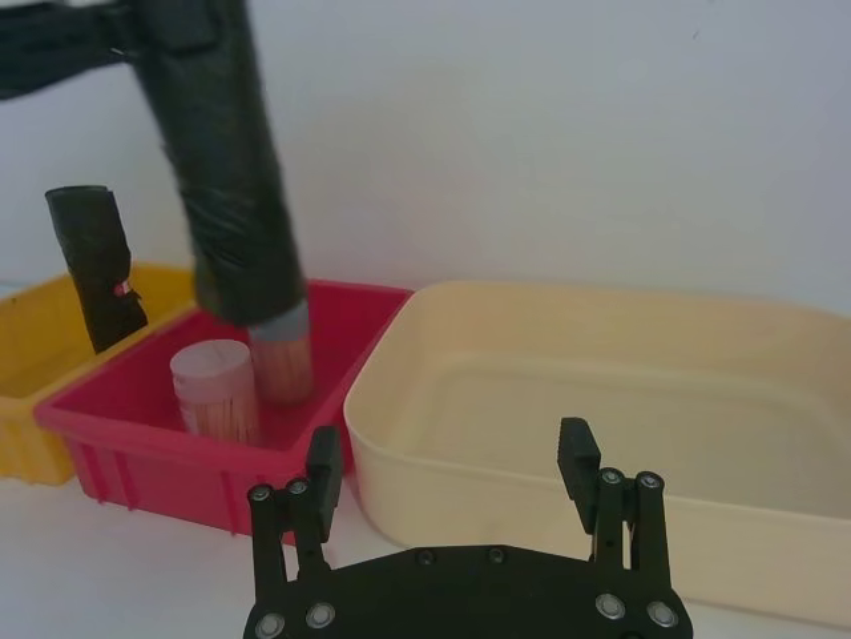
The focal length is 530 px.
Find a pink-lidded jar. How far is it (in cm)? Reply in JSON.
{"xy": [210, 372], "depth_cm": 30.2}
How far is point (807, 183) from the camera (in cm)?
36.1
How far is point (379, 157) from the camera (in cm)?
43.8
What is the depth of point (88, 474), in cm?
29.8
